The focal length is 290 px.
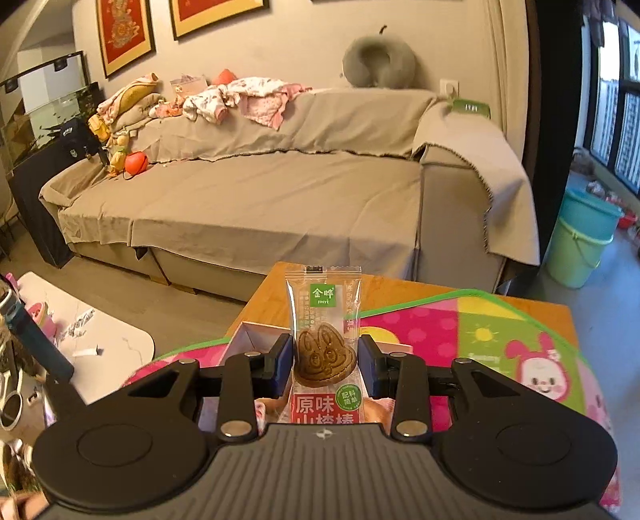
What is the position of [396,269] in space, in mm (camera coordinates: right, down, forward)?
(188, -1, 759)

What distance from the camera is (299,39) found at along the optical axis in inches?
45.77

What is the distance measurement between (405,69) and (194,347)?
1.310 metres

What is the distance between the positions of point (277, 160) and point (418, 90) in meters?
0.682

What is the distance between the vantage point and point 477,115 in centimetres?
92.3

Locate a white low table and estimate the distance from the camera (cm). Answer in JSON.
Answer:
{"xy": [99, 340], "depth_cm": 57.6}

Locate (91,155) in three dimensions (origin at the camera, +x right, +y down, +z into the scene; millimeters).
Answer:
(-1702, -842, 1565)

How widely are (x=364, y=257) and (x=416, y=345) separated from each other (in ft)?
1.395

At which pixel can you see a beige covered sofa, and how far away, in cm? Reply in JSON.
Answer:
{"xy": [259, 187], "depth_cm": 100.1}

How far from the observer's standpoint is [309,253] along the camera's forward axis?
2.740 ft

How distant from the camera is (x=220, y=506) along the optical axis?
3.4 centimetres

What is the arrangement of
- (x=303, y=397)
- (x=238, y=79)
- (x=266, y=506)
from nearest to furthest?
(x=266, y=506) → (x=303, y=397) → (x=238, y=79)

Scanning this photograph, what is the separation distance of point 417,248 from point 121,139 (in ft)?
6.448

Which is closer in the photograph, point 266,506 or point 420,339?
point 266,506

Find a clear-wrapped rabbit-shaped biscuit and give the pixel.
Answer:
(326, 352)

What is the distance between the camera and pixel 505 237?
59.5cm

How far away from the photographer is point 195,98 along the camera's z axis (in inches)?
50.58

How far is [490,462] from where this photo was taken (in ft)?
0.135

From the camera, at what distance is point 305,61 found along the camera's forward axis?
123.0cm

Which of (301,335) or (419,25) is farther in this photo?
(419,25)
